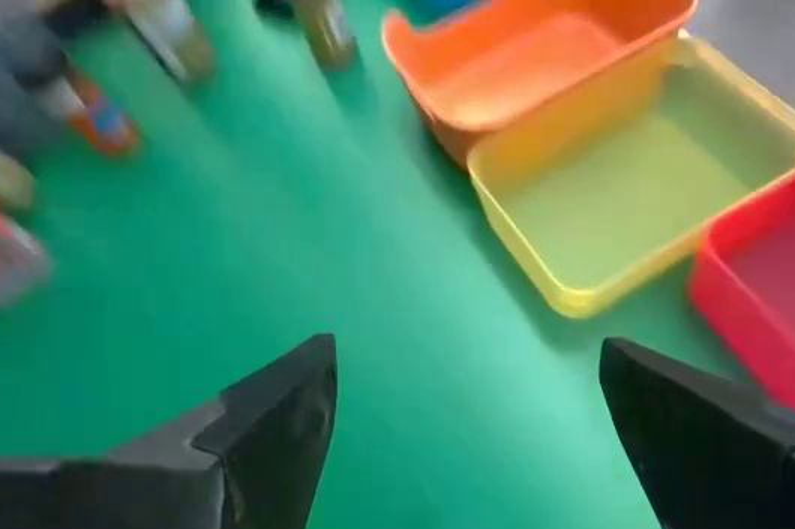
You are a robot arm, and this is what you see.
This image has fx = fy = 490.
**Question:** Is the yellow tray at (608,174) less than 530 mm from the gripper's fingertips?
(A) Yes
(B) No
**Answer:** A

